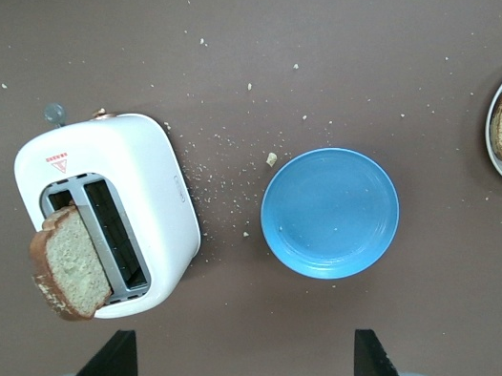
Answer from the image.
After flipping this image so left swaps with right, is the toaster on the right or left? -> Right.
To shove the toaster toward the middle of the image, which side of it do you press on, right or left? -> Left.
